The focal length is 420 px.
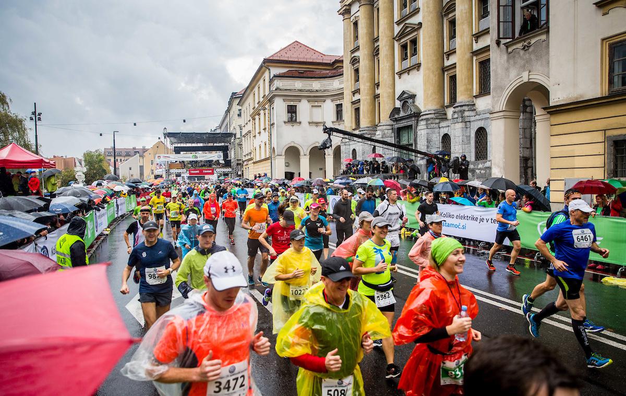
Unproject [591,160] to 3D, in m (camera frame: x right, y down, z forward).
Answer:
(9.55, -1.30, 14.43)

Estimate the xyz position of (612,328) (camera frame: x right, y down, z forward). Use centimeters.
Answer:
(442, 193, 621)

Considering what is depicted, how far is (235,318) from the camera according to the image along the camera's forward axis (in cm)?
274

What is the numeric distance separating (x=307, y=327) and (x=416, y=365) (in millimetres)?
1039

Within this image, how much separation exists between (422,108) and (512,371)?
2902cm

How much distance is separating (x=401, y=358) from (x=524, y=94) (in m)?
18.2

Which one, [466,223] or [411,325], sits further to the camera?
[466,223]

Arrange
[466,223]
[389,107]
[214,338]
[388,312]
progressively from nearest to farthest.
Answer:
[214,338]
[388,312]
[466,223]
[389,107]

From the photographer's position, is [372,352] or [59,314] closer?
[59,314]

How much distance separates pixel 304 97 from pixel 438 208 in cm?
4061

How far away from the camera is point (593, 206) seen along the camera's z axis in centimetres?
1158

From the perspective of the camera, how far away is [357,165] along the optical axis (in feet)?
104

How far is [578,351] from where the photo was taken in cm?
542

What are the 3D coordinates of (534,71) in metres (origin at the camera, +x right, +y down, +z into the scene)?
(9.42, -5.36, 17.89)

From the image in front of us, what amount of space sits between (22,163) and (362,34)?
27.8 m

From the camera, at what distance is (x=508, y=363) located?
1517 millimetres

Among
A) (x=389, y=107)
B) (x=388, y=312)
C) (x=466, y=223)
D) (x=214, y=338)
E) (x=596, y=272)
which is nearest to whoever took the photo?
(x=214, y=338)

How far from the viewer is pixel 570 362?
5.07m

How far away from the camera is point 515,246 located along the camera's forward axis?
10070 mm

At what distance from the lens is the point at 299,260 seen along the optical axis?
5.79m

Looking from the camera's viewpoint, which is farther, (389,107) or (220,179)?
(220,179)

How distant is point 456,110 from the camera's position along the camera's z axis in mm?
25031

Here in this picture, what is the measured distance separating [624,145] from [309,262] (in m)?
12.9
